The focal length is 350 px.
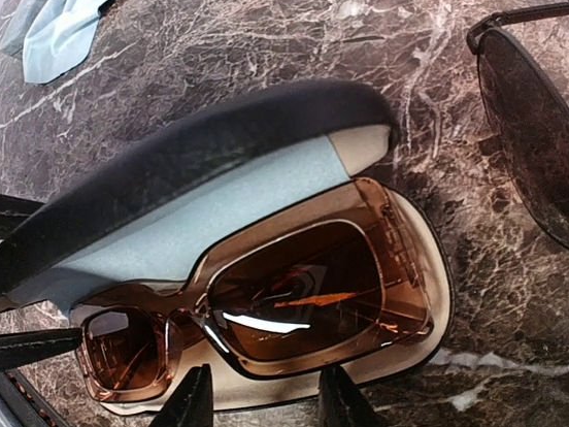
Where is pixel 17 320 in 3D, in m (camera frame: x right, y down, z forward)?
(-0.194, 0.080, 0.199)

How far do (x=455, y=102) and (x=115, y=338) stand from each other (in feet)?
0.467

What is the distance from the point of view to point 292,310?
0.094m

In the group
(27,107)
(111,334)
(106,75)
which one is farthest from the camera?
(27,107)

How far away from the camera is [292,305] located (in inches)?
3.71

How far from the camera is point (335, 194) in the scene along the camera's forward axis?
93 millimetres

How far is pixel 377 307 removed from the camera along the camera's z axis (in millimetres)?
88

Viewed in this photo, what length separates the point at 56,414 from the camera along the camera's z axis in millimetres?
168

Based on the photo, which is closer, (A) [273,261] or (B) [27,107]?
(A) [273,261]

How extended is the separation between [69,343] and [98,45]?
0.216 meters

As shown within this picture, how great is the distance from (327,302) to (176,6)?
191 millimetres

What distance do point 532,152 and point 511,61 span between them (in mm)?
22

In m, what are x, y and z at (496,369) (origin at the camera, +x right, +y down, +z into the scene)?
(0.068, 0.050, 0.092)

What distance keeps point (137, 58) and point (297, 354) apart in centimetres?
18.8

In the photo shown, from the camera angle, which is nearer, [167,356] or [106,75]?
[167,356]

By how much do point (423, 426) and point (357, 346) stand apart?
0.148 feet

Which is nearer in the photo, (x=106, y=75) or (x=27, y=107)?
(x=106, y=75)

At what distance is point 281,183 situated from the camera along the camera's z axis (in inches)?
3.45

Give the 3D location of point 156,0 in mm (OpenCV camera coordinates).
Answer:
(-84, -142, 195)

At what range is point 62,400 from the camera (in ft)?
0.545

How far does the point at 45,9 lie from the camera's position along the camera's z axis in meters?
0.240

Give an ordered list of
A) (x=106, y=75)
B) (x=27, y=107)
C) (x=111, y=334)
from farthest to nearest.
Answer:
(x=27, y=107), (x=106, y=75), (x=111, y=334)

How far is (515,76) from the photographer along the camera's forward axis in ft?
0.207
